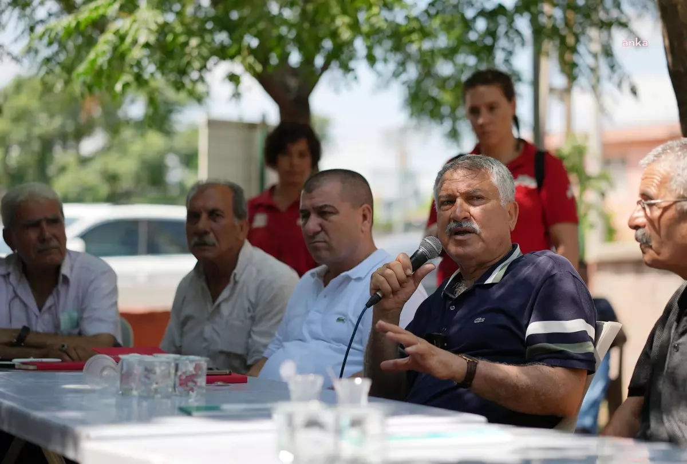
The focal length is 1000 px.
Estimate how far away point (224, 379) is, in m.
3.852
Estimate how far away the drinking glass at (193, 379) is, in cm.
329.3
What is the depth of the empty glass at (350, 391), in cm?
241.8
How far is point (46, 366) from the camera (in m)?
4.363
